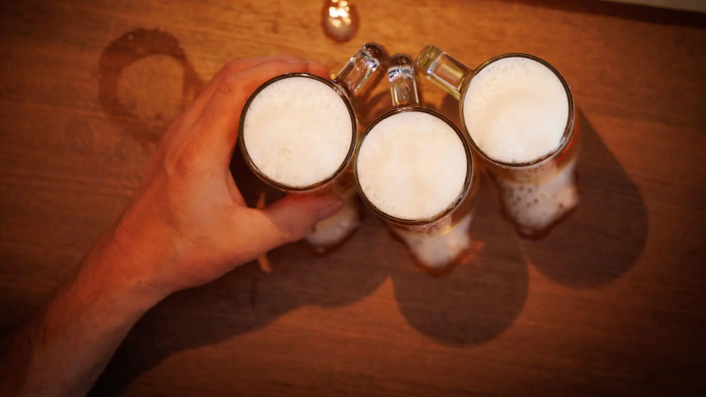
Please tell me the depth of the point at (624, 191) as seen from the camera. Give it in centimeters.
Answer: Around 43.6 cm.
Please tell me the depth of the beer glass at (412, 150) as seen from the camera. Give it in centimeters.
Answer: Around 38.6 cm.
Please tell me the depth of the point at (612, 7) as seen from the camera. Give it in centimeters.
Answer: Around 43.5 cm.
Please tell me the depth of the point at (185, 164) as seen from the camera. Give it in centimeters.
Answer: Around 39.7 cm.
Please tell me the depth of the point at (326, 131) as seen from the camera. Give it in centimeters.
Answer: Around 38.7 cm.
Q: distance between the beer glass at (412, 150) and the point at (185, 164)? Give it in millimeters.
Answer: About 149 mm, straight-line.
